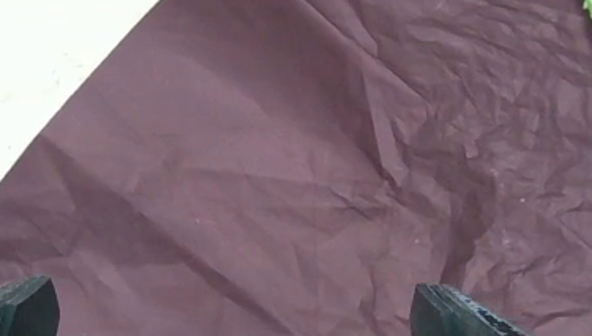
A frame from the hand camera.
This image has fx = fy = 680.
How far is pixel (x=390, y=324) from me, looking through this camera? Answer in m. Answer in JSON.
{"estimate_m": 0.311}

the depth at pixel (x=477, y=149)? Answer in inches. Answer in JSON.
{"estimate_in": 12.9}

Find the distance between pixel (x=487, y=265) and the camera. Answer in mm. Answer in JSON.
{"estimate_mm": 325}

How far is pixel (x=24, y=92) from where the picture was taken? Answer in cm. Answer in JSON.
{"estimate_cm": 31.7}

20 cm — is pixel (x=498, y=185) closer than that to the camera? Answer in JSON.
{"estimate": false}

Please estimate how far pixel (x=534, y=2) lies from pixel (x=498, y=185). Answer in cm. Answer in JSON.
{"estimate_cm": 9.3}

